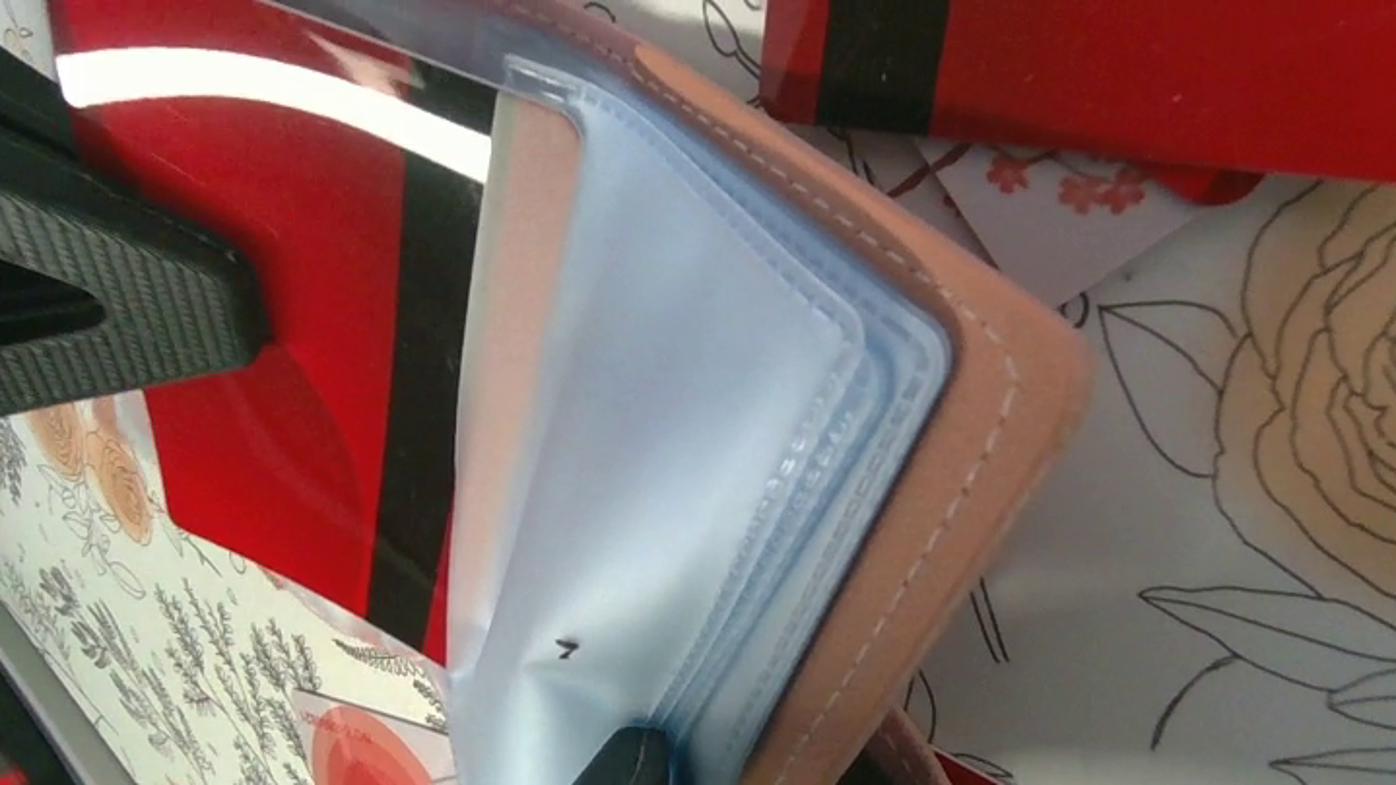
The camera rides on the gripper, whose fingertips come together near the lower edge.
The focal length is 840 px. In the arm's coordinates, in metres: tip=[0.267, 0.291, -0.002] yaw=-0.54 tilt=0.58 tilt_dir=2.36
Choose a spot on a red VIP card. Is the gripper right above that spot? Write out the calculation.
Red VIP card: at (1340, 88)
Where the gripper would land: (746, 770)
Offset right in the image ~ 0.045 m
Offset up in the image ~ 0.068 m
Image right, in the arm's axes = (cos(yaw), sin(yaw)) = (cos(-0.54), sin(-0.54)) = (0.858, -0.514)
Image up, in the arm's axes = (-sin(yaw), cos(yaw)) = (0.514, 0.858)
Move = offset right * image right + offset up * image up = 0.045 * (0.858, -0.514) + 0.068 * (0.514, 0.858) = (0.074, 0.035) m
New position = tip + move = (0.267, 0.291) + (0.074, 0.035) = (0.341, 0.326) m
Distance to move = sqrt(0.074**2 + 0.035**2) = 0.082 m
Lined up (within 0.02 m)? 0.082 >= 0.02, so no
